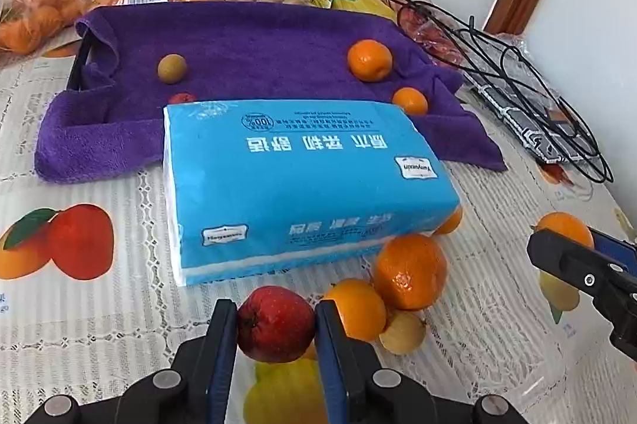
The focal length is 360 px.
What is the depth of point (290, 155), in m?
0.172
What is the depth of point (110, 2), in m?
0.319
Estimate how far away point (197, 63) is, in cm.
30.4
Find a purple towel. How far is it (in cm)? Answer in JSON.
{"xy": [257, 58], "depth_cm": 32.7}
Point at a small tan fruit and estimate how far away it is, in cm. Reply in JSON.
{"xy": [403, 333], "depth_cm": 17.2}
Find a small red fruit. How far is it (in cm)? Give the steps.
Position in the image: (276, 324)
Edges: (276, 285), (276, 363)
Size in pixels = 363 - 285 = 78 px
True size ≈ 2.5 cm
Distance = focal length * true size / size in pixels = 360 * 2.5 / 78 = 11.5 cm
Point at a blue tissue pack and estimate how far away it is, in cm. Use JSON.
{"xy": [299, 181], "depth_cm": 16.5}
